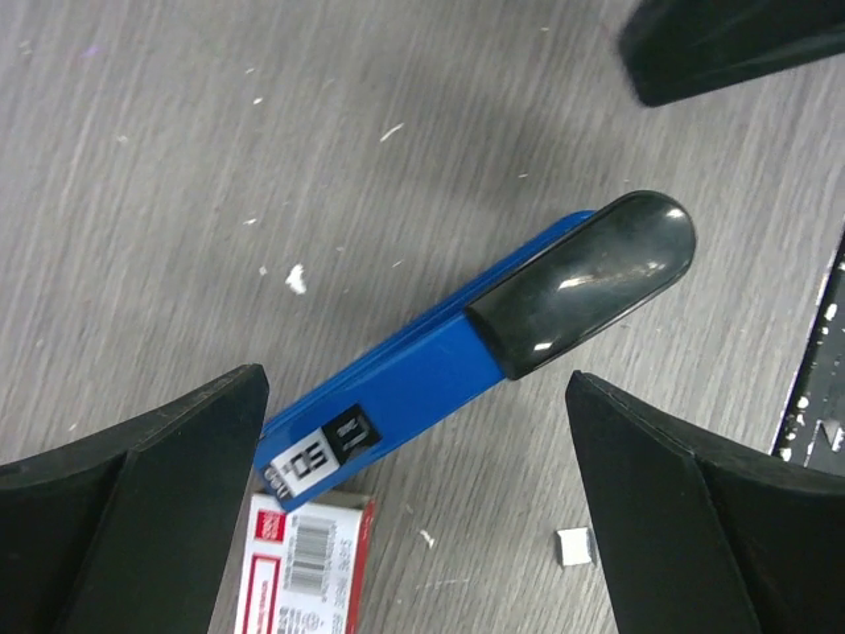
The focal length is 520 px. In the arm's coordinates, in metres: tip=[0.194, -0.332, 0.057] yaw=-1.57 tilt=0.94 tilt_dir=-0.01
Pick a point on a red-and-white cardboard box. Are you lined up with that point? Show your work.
Red-and-white cardboard box: pixel (306, 554)
Going straight down, the gripper lands at: (415, 378)
Offset right in the image ≈ -0.035 m
Offset up in the image ≈ -0.061 m
Image right, in the arm's axes = (cos(yaw), sin(yaw)) = (cos(-1.57), sin(-1.57)) = (0.001, -1.000)
Image up, in the arm's axes = (-sin(yaw), cos(yaw)) = (1.000, 0.001)
Move = offset right * image right + offset up * image up = -0.035 * (0.001, -1.000) + (-0.061) * (1.000, 0.001) = (-0.061, 0.035) m
Goal = tip + move = (0.194, -0.332) + (-0.061, 0.035) = (0.133, -0.297) m
Length of the move = sqrt((-0.061)^2 + 0.035^2) = 0.070 m
Lined up (within 0.02 m)? 0.070 >= 0.02, so no
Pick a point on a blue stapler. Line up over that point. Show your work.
Blue stapler: pixel (597, 264)
Going straight down, the gripper lands at: (415, 378)
Offset right in the image ≈ 0.047 m
Offset up in the image ≈ 0.030 m
Image right, in the arm's axes = (cos(yaw), sin(yaw)) = (cos(-1.57), sin(-1.57)) = (0.001, -1.000)
Image up, in the arm's axes = (-sin(yaw), cos(yaw)) = (1.000, 0.001)
Move = offset right * image right + offset up * image up = 0.047 * (0.001, -1.000) + 0.030 * (1.000, 0.001) = (0.030, -0.047) m
Goal = tip + move = (0.194, -0.332) + (0.030, -0.047) = (0.224, -0.379) m
Length of the move = sqrt(0.030^2 + (-0.047)^2) = 0.056 m
Lined up before the move (within 0.02 m)? 0.056 >= 0.02, so no
